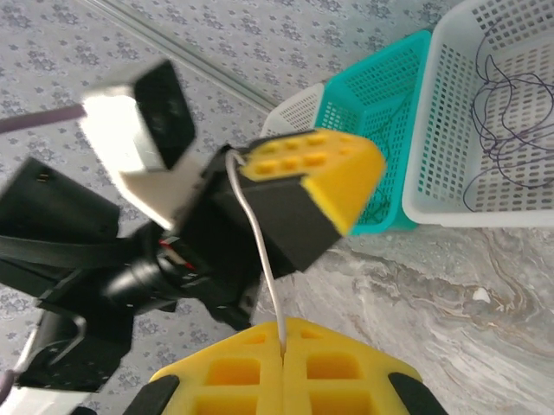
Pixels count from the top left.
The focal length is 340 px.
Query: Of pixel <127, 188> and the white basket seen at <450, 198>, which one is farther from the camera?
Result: the white basket seen at <450, 198>
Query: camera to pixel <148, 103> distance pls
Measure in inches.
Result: 5.7 inches
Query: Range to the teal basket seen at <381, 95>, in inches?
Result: 27.6 inches
